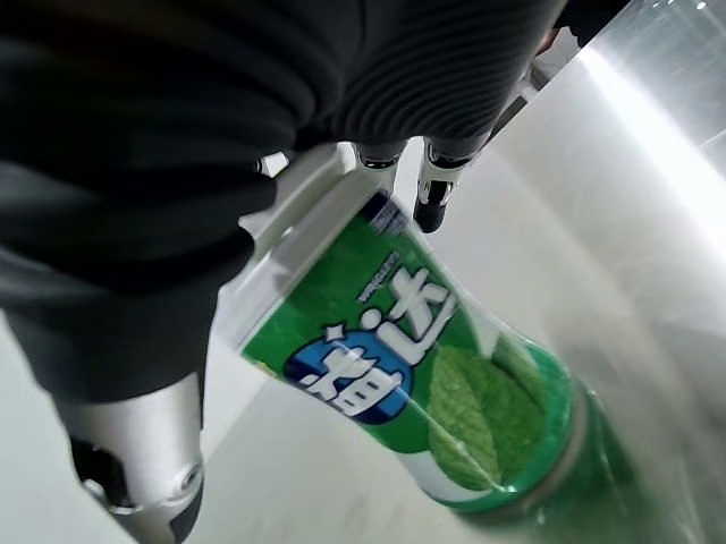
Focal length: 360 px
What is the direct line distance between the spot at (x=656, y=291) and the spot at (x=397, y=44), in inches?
5.9
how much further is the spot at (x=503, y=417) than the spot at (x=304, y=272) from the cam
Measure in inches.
0.9
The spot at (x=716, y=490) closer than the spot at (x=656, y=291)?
yes
